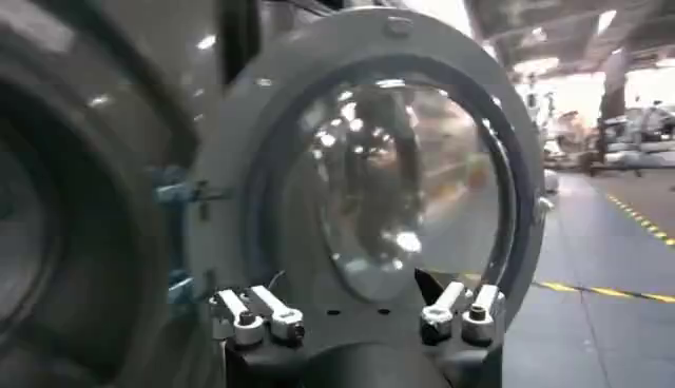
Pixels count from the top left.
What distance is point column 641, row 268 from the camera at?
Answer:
That's 70 in.
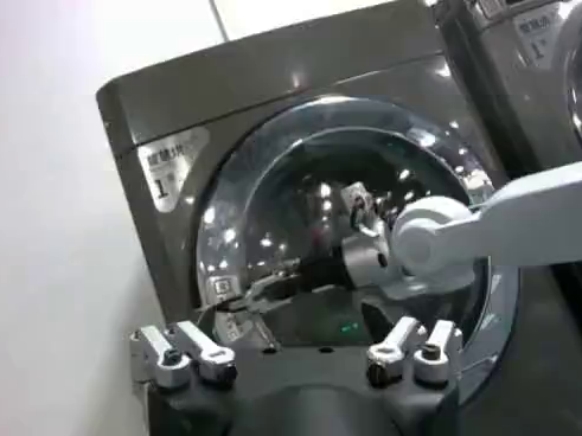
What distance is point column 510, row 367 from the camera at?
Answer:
That's 27 in.
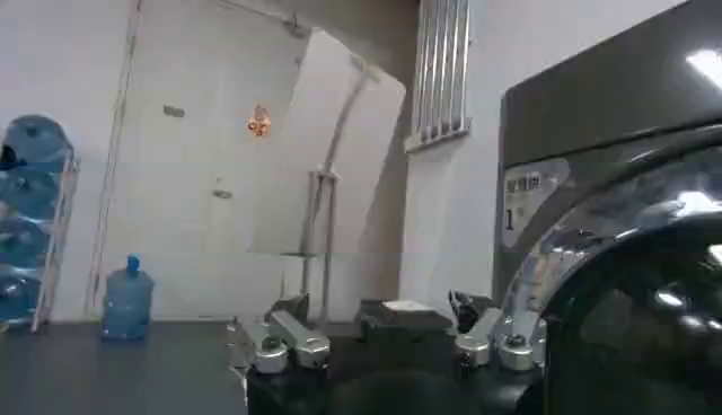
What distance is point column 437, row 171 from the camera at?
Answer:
That's 87 in.
